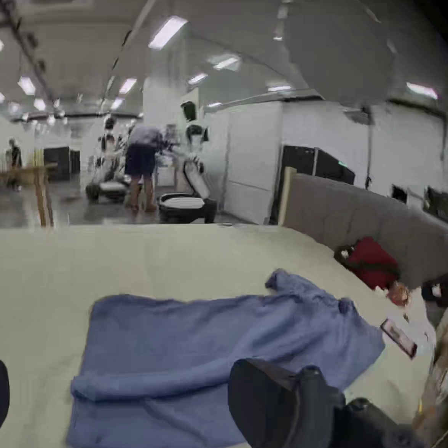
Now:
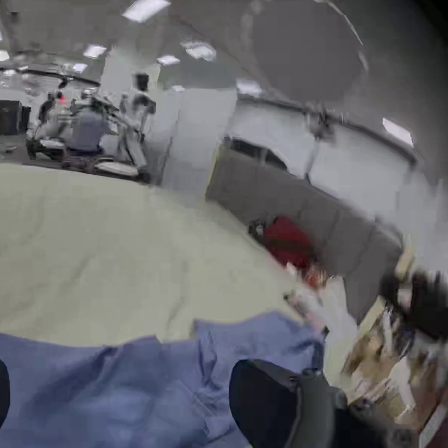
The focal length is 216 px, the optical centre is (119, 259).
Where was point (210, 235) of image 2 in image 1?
[304, 275]
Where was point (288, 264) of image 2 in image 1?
[377, 288]
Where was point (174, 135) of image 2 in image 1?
[229, 157]
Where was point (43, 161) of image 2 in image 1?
[106, 205]
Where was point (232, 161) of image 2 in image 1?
[302, 183]
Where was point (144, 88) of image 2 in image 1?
[194, 118]
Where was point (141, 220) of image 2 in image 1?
[245, 278]
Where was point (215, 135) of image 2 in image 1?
[270, 150]
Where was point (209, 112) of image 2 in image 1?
[257, 126]
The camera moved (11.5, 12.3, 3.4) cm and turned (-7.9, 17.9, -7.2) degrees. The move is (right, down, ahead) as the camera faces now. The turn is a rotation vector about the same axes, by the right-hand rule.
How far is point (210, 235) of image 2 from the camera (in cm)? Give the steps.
Same point in image 1: (304, 275)
Lens distortion: too large to triangulate
Estimated depth: about 74.7 cm
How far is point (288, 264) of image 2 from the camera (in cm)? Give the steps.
Same point in image 1: (377, 288)
Lens distortion: too large to triangulate
Estimated depth: about 66.1 cm
